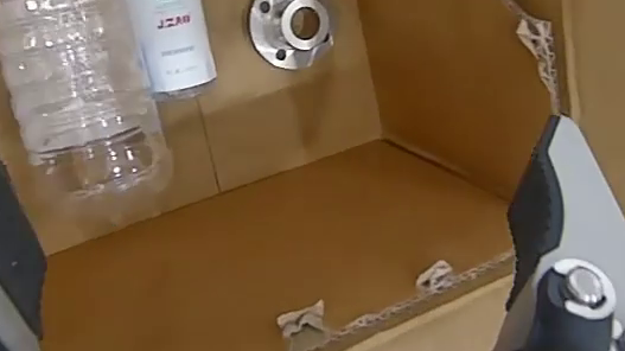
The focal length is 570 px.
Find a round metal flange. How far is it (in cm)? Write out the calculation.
Position in the image: (292, 12)
Edge pixels: (252, 38), (329, 7)
Size in pixels = sqrt((329 - 252)^2 + (38 - 7)^2) = 83 px
True size ≈ 4.6 cm
Distance = focal length * true size / size in pixels = 570 * 4.6 / 83 = 31.6 cm
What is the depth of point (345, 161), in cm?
33.2
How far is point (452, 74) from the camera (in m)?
0.276
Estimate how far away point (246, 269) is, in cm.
25.9
